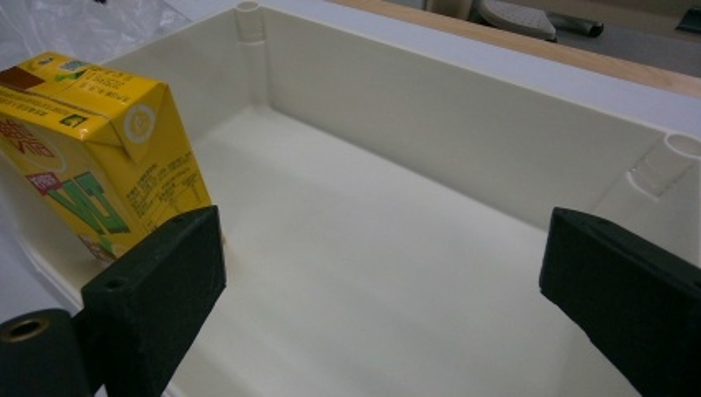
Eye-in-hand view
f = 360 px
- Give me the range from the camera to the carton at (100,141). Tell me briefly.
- Somewhere near 11.9 centimetres.
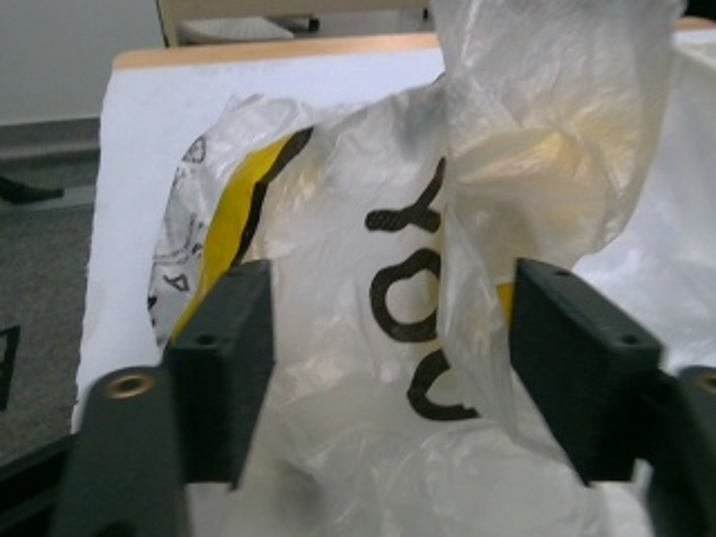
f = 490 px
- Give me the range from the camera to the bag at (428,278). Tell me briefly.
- Somewhere near 15.0 centimetres.
